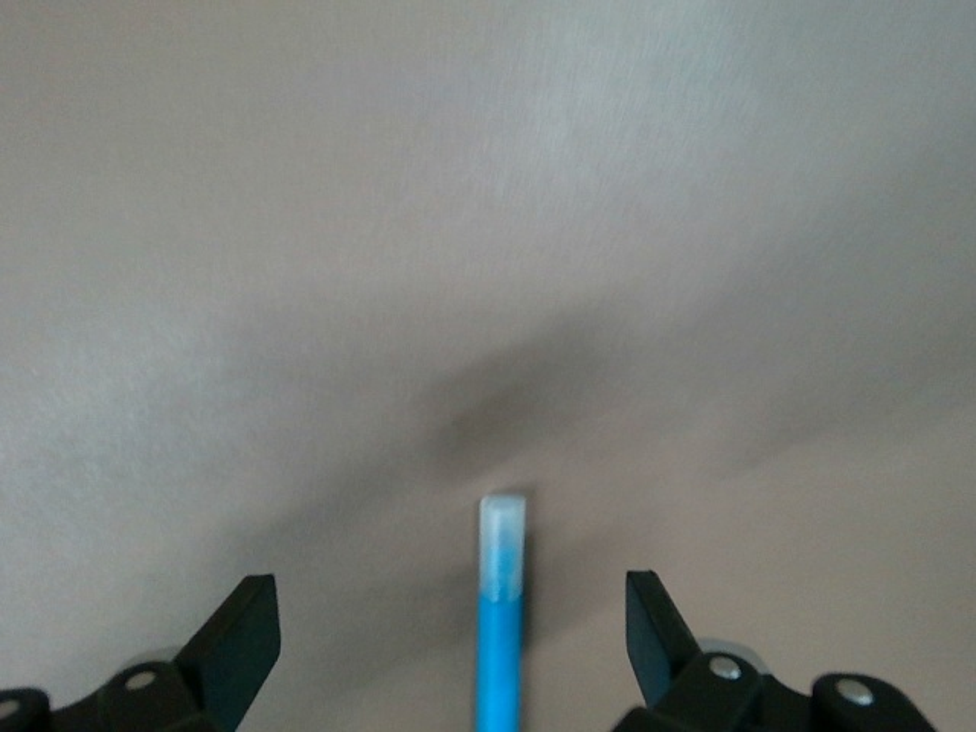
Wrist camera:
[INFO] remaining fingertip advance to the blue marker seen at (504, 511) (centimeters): 4.2
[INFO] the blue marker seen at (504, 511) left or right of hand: right
